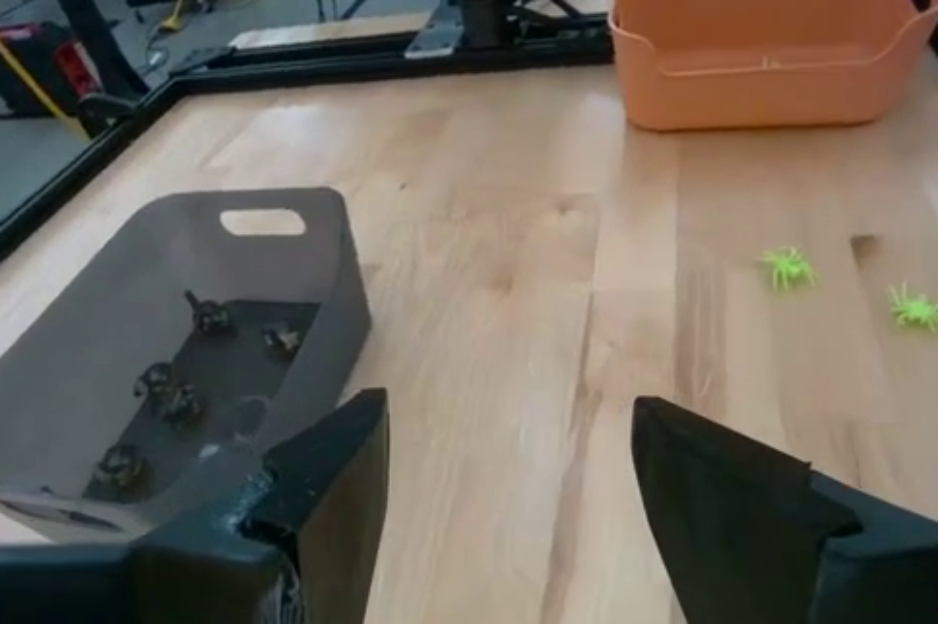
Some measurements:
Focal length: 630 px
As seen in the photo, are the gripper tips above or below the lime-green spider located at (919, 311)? In the photo, the gripper tips are below the lime-green spider located at (919, 311).
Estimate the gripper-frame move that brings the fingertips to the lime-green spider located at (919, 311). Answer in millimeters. In the end effector's own frame, reaching the lime-green spider located at (919, 311) takes a move of 225 millimeters to the right, 47 millimeters down and 196 millimeters forward.
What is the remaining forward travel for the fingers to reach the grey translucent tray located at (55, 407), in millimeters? 184 millimeters from the fingertips.
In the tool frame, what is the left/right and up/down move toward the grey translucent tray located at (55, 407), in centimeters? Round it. Shift 21 centimeters to the left and 10 centimeters down.
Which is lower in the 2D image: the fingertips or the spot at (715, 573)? In the 2D image, the spot at (715, 573) appears lower than the fingertips.
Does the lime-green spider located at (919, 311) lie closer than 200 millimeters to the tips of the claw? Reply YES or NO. NO
